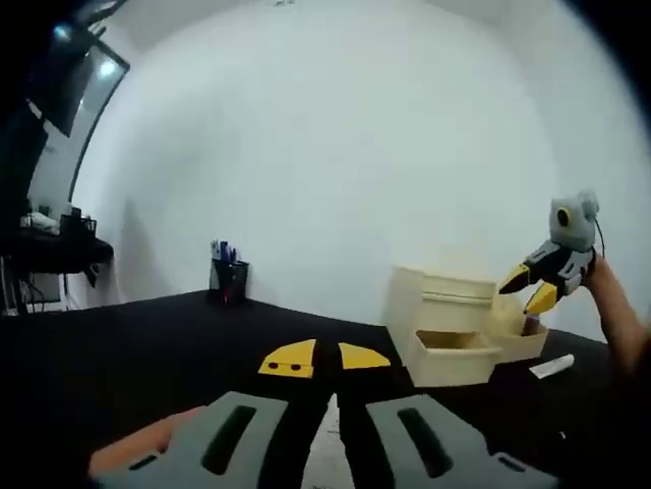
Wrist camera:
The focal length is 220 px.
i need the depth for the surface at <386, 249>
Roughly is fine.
approximately 50 centimetres
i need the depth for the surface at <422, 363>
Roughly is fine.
approximately 22 centimetres
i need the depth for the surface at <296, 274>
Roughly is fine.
approximately 52 centimetres
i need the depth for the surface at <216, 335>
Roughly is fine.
approximately 27 centimetres
